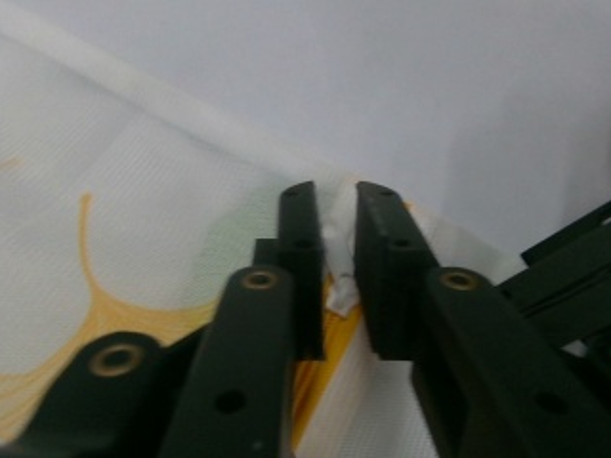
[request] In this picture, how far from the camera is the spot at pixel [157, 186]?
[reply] ~112 mm
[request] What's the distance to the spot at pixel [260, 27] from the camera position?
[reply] ~145 mm
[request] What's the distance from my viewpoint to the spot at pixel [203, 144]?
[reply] ~120 mm
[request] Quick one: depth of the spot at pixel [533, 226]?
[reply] ~128 mm
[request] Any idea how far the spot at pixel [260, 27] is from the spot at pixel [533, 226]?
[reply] ~113 mm
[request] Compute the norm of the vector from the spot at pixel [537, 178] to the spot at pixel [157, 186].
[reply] ~120 mm
